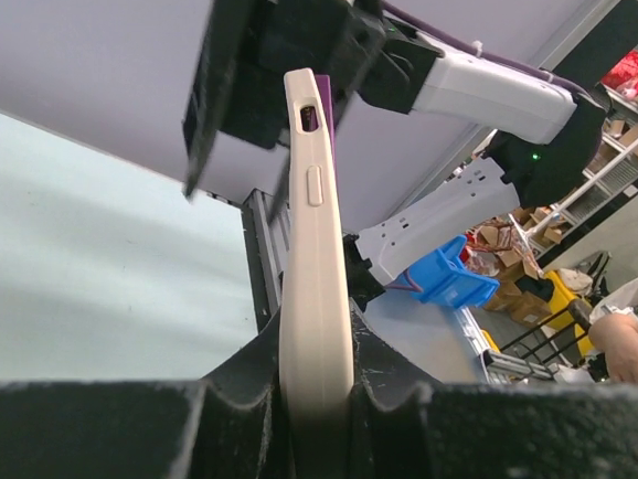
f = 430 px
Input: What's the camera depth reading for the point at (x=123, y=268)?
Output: 50.2 cm.
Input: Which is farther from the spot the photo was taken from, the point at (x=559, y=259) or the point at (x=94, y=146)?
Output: The point at (x=559, y=259).
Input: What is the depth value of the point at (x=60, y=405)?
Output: 3.4 cm.
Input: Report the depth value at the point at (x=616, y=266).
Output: 392.0 cm.
